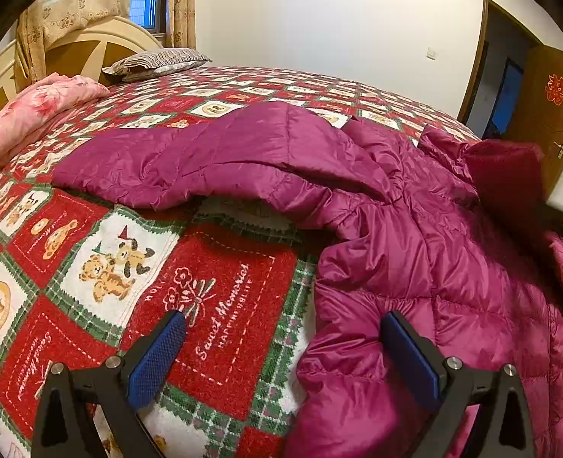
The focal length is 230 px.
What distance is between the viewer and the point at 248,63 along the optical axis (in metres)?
1.585

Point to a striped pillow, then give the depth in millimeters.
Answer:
(156, 60), 796 millimeters

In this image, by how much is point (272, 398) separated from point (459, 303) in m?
0.110

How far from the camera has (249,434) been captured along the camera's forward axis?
0.215 ft

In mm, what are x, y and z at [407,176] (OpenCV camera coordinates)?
(113, -49, 186)

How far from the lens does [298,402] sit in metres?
0.078

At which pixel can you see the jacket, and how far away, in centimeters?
[414,248], 11.8 centimeters

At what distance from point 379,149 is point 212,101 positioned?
1.077ft

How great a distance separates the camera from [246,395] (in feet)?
0.256

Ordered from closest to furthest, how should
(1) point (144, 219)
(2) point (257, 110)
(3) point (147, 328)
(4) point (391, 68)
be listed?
(3) point (147, 328)
(1) point (144, 219)
(2) point (257, 110)
(4) point (391, 68)

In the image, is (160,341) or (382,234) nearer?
(160,341)

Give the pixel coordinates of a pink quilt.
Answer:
(30, 112)

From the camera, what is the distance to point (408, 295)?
0.105m

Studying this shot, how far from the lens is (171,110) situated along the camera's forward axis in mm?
344

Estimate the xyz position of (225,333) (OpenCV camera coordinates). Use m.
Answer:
(-0.026, 0.047, 0.098)

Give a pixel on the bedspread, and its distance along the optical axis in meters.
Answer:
(219,309), 0.106 meters

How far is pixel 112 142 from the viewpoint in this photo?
0.198 meters

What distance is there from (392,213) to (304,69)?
6.285 feet

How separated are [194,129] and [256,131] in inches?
3.67

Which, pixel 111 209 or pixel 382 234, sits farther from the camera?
pixel 111 209

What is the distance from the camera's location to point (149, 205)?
150 millimetres

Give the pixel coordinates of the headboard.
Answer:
(87,54)
